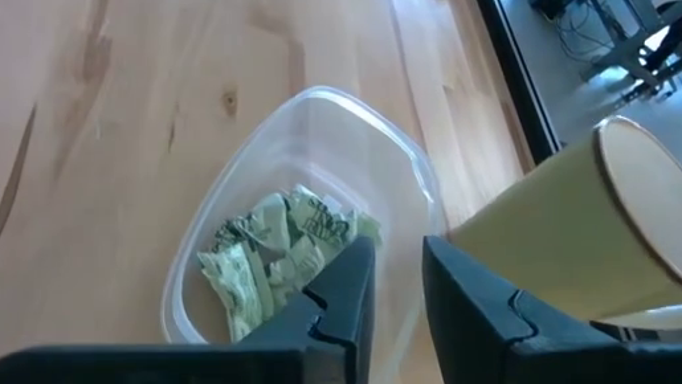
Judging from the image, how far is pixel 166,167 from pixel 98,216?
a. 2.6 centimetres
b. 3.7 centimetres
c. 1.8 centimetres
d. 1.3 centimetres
b.
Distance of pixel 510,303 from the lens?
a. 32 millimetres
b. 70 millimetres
b.
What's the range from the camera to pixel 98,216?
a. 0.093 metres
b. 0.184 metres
b.
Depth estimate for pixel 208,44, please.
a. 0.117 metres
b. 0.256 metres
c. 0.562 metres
b.
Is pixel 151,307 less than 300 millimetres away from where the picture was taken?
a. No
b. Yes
b.
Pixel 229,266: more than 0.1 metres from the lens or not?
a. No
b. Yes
b.
